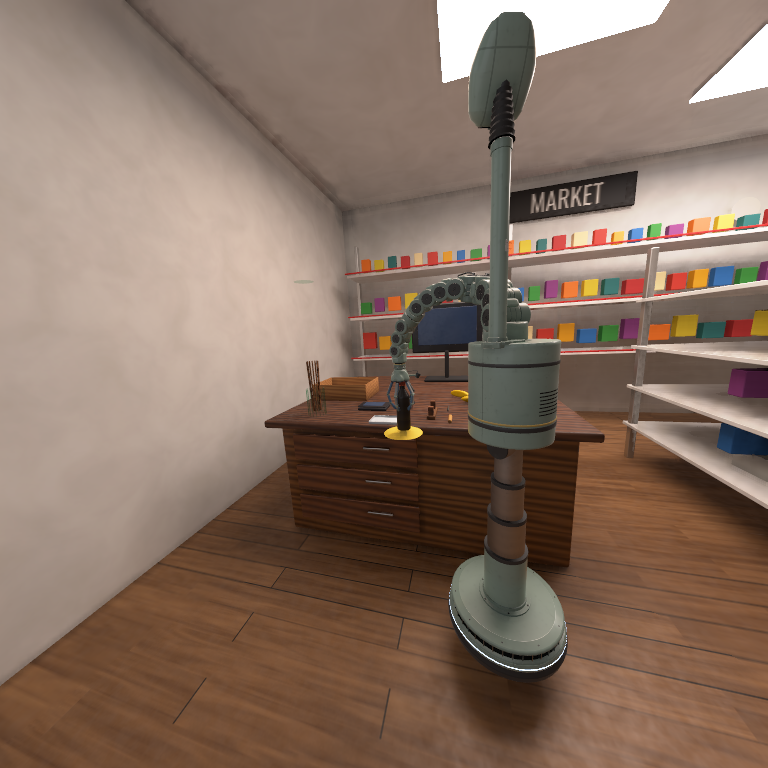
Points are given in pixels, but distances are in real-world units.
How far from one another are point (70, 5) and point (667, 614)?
13.637ft

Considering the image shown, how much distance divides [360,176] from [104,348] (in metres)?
3.456

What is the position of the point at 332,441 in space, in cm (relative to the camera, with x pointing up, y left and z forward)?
(-36.7, 32.9, 176.2)

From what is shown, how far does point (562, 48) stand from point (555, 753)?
12.630 feet

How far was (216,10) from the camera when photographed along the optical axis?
168.4 centimetres

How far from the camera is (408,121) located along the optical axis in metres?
2.672

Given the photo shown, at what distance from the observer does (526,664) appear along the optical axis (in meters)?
0.956

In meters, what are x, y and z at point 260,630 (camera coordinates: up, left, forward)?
(-1.183, 0.593, 1.325)

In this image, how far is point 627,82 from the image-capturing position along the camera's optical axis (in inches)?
93.30

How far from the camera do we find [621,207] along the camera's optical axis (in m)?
3.633

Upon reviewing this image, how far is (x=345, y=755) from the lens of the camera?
3.012ft

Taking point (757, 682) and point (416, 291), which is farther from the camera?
point (416, 291)

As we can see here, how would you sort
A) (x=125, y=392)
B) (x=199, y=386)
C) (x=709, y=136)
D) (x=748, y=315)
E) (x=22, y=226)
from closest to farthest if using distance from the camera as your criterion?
(x=22, y=226)
(x=125, y=392)
(x=199, y=386)
(x=709, y=136)
(x=748, y=315)

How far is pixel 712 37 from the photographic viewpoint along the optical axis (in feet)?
6.638

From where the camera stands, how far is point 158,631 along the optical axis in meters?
1.348

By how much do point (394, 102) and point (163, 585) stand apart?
399.5 centimetres

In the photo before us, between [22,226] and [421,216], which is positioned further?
[421,216]

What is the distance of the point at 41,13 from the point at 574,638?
12.305 ft

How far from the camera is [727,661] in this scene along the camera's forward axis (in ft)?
3.634

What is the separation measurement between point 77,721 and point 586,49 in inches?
186.00

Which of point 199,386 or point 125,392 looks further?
point 199,386

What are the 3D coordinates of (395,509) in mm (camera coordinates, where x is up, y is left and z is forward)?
(-791, -72, 1741)

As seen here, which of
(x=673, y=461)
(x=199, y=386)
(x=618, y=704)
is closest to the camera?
(x=618, y=704)
